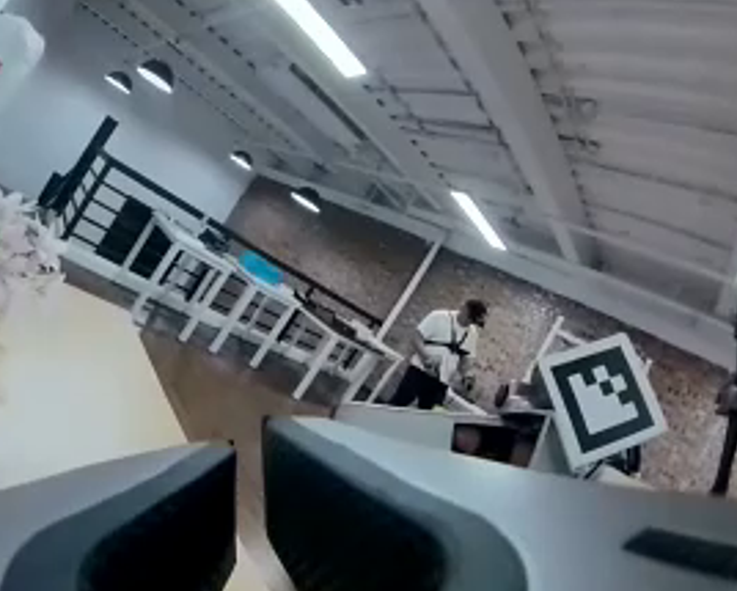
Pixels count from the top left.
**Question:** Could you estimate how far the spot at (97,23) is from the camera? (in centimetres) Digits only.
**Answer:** 331.0

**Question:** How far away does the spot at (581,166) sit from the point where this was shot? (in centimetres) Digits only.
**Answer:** 335.0

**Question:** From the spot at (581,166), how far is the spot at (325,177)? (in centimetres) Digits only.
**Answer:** 278.2

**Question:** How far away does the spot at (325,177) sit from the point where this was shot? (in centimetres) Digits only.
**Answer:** 487.4

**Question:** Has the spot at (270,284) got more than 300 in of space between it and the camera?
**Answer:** nope

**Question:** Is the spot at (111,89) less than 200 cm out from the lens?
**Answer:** nope

